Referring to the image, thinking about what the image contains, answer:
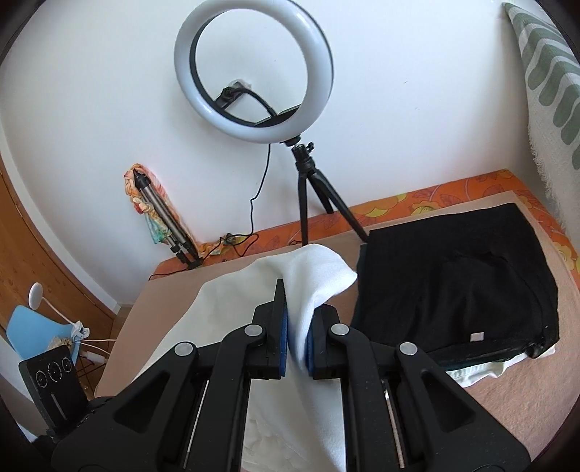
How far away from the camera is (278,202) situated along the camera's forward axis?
1.724 feet

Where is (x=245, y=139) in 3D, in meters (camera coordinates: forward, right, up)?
(0.348, -0.076, 0.149)

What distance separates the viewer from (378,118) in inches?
14.38

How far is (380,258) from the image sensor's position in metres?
0.26

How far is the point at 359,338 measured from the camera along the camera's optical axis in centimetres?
7.3

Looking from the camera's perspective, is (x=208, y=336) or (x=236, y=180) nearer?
(x=208, y=336)

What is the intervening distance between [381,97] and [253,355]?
17.04 inches

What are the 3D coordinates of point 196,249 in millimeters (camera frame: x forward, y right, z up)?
(611, -276, -61)

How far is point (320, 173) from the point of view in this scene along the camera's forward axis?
0.36 m

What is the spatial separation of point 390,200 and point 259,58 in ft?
1.31

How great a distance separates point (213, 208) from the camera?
0.57m

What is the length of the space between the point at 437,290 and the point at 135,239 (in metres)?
0.95

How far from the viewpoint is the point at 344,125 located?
0.39 metres

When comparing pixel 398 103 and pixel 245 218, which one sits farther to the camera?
pixel 245 218

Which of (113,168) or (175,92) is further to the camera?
(113,168)

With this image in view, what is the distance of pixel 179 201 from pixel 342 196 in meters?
0.43

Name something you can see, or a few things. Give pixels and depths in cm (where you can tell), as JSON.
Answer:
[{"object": "tripod", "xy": [254, 73], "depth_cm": 33.8}, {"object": "striped green pillow", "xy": [543, 73]}]

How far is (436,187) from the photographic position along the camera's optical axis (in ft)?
1.38
